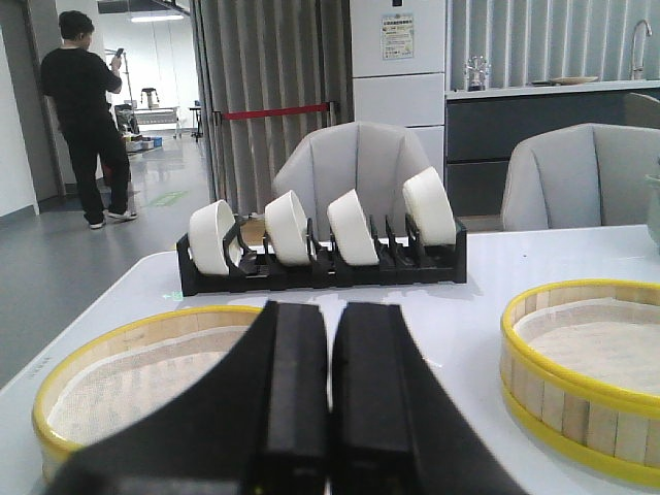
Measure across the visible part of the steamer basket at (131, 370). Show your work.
True span ≈ 20.7 cm
Edges: (36, 433), (226, 306)
Span in the image = √((226 - 36)² + (433 - 306)²) = 229 px
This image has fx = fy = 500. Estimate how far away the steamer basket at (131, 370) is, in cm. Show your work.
Distance from the camera = focal length × true span / span in the image = 500 × 20.7 / 229 = 45.2 cm
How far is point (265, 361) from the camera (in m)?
0.089
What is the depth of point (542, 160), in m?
1.079
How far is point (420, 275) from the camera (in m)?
0.705
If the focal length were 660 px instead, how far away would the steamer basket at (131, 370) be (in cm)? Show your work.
Distance from the camera = focal length × true span / span in the image = 660 × 20.7 / 229 = 59.7 cm
